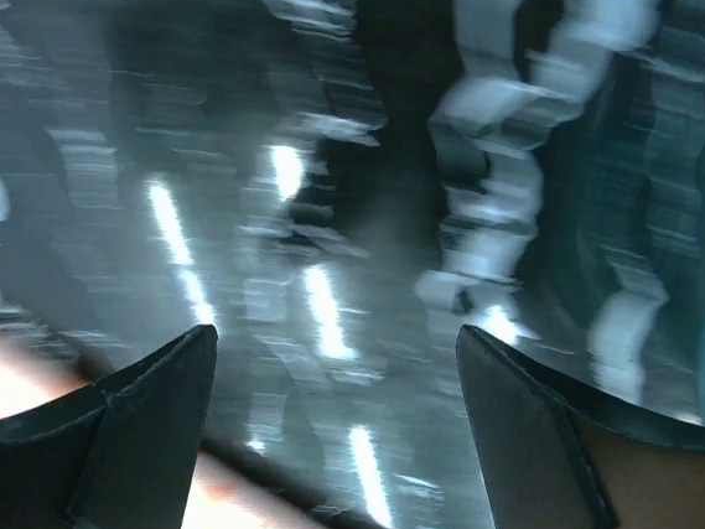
the surface at (100, 316) observed depth - 19 cm
the surface at (237, 29) observed depth - 13 cm
the surface at (621, 36) observed depth - 12 cm
